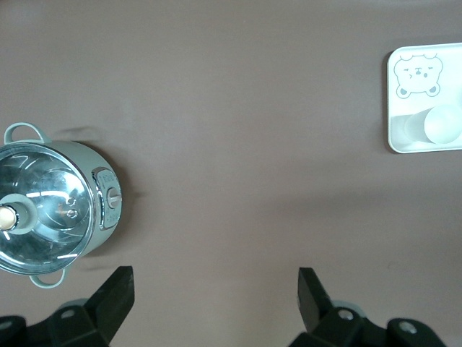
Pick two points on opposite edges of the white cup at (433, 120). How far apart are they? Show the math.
Actual size ≈ 6.6 cm
Opposite edges: (433, 108), (433, 142)
Size in pixels = 142 − 108 = 34 px
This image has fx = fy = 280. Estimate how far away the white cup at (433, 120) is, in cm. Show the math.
Distance from the camera = focal length × actual size / size in pixels = 280 × 6.6 / 34 = 54.4 cm
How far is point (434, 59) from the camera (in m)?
0.588
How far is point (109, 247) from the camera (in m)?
0.643
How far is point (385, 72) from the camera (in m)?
0.594
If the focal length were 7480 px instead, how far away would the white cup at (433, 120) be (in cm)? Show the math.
Distance from the camera = focal length × actual size / size in pixels = 7480 × 6.6 / 34 = 1452.0 cm
